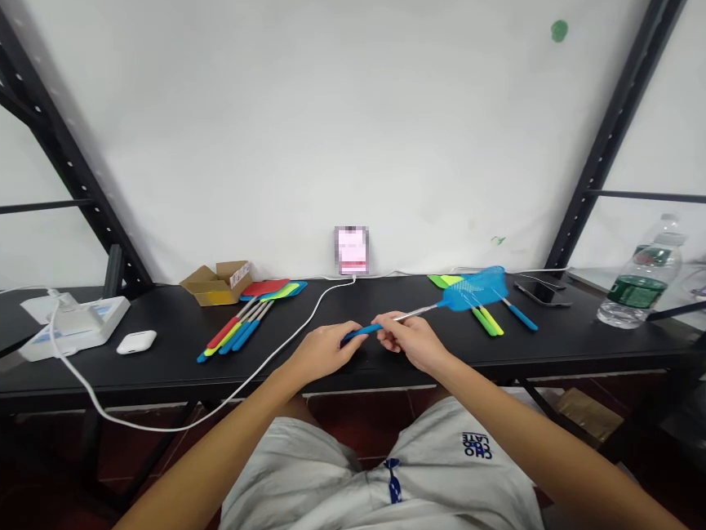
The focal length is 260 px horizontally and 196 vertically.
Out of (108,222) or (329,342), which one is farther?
(108,222)

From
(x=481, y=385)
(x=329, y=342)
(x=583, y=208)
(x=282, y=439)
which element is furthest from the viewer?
(x=583, y=208)

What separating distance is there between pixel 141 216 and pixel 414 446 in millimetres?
883

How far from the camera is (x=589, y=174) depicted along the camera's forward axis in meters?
0.60

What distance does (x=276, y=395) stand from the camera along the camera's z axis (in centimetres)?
31.5

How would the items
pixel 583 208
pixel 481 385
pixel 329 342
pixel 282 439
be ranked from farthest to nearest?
pixel 583 208
pixel 282 439
pixel 329 342
pixel 481 385

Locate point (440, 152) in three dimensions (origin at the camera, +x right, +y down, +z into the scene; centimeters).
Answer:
(20.9, -35.2, 60.7)

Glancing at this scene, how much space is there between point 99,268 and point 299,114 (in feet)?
2.57

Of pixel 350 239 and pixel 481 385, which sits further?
pixel 350 239

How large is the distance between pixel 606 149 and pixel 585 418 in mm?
1102

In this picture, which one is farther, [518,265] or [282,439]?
[518,265]

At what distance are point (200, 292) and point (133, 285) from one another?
0.28 meters

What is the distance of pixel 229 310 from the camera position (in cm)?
61.6

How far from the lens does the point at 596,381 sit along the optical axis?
107.7 centimetres

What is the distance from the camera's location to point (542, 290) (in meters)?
0.82

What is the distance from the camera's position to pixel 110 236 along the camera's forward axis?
0.67m

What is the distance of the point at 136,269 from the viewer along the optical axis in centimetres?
73.5

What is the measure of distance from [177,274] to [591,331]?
3.328 feet

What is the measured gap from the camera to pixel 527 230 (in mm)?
689

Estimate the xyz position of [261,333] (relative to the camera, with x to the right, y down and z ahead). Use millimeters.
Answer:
(-173, 174, 509)

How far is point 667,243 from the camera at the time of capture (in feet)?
1.25

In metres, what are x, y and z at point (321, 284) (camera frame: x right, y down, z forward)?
(-0.087, 0.072, 0.743)

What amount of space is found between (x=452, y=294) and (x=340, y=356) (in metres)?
0.21
